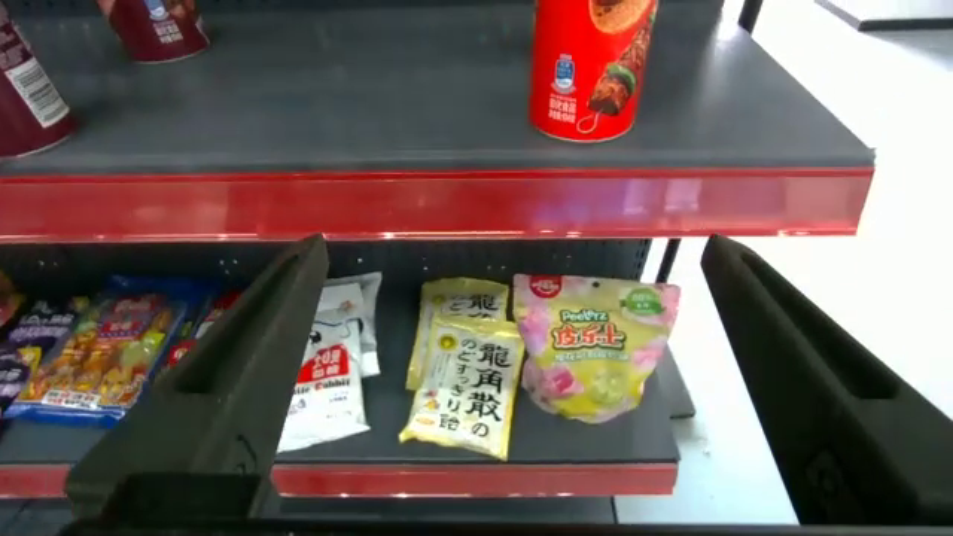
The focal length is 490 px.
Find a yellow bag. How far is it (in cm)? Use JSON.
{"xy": [462, 410], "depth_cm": 60.5}
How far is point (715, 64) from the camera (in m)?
0.364
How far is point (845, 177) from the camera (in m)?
0.262
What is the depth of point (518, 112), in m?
0.308
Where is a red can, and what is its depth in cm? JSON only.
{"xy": [37, 124], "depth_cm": 28.0}
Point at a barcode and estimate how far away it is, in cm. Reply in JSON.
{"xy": [32, 82], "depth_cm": 27.4}
